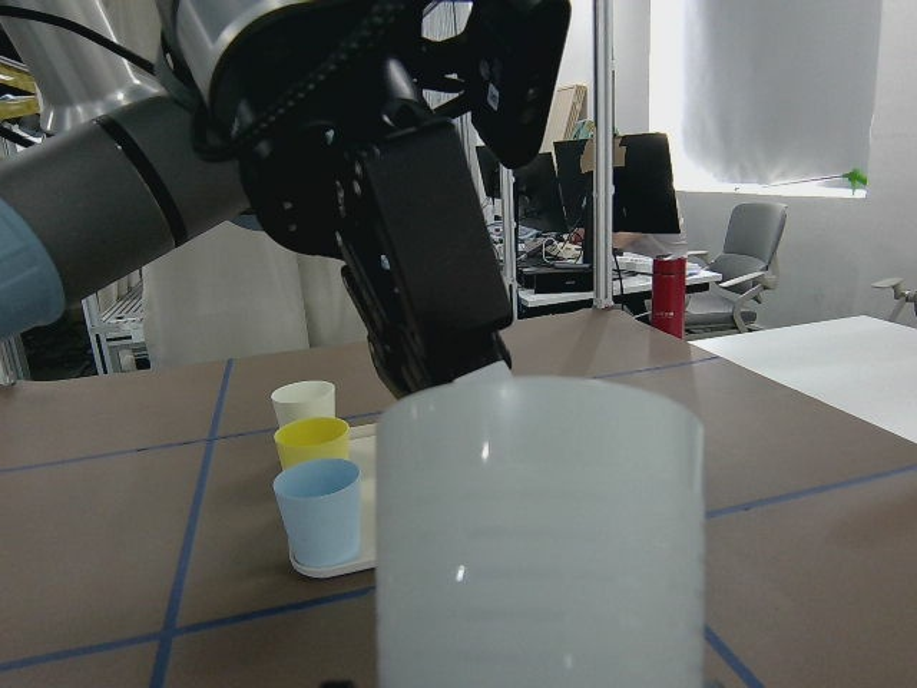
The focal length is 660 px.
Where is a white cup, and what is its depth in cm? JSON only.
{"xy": [539, 562], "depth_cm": 14.1}
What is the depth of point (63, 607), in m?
0.576
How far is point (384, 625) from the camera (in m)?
0.160
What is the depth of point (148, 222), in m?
0.325
